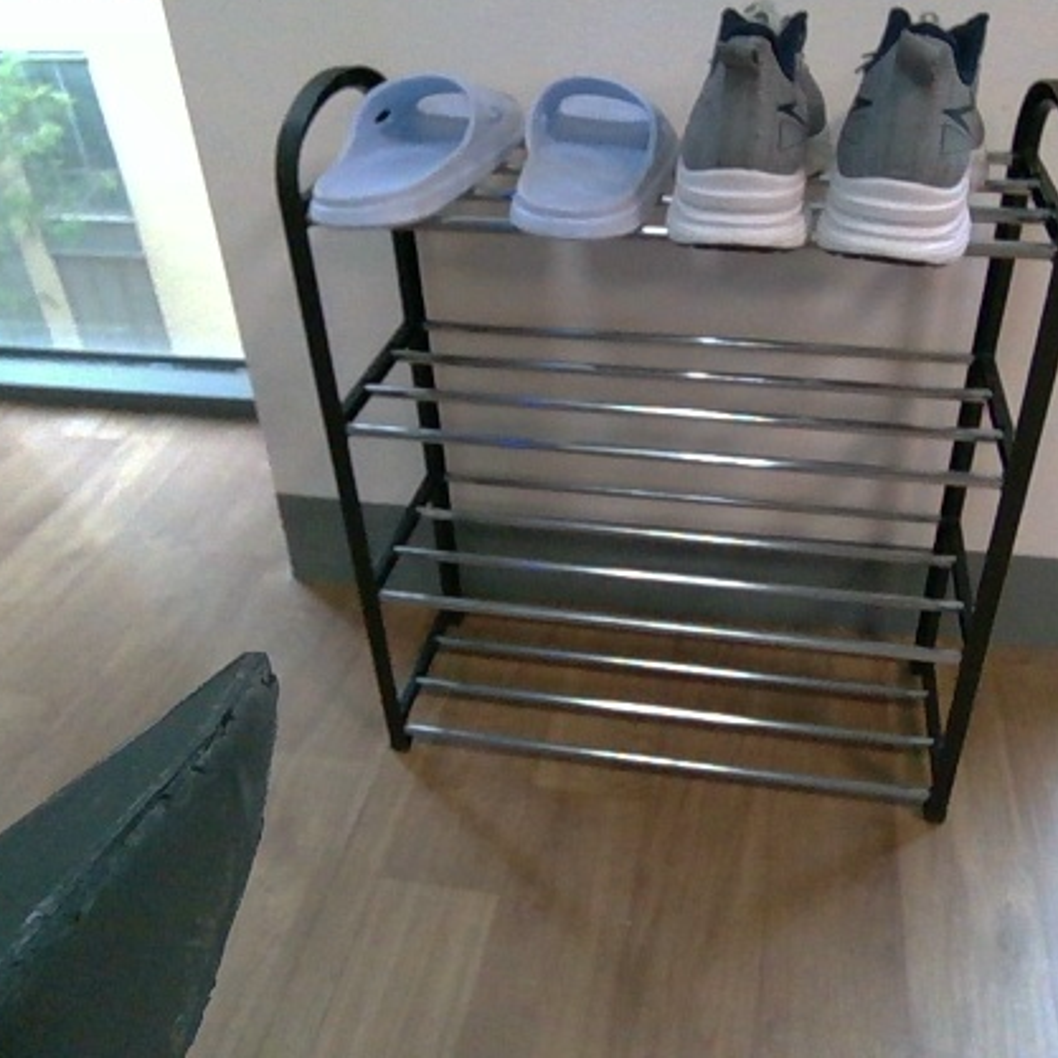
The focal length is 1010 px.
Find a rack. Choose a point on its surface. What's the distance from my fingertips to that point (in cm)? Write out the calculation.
Where the fingertips would meet: at (691, 688), depth ≈ 10.0 cm
Rack: at (620, 615), depth ≈ 106.7 cm
Forward = object depth - fingertip depth = 106.7 - 10.0 = 96.7 cm
Right of the fingertips ≈ 0.0 cm
Down from the fingertips ≈ 14.0 cm
Straight-line distance = √(forward² + right² + down²) = √(96.7² + 0.0² + 14.0²) = 97.7 cm
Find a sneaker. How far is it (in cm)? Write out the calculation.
Position in the image: (907, 176)
Edge pixels: (887, 257), (944, 28)
Apparent size = √((944 - 887)² + (257 - 28)²) = 236 px
True size ≈ 13.1 cm
Depth = focal length × true size / apparent size = 1010 × 13.1 / 236 = 56.1 cm
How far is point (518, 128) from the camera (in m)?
0.67
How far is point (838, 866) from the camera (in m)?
0.81
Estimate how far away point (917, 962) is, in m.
0.74
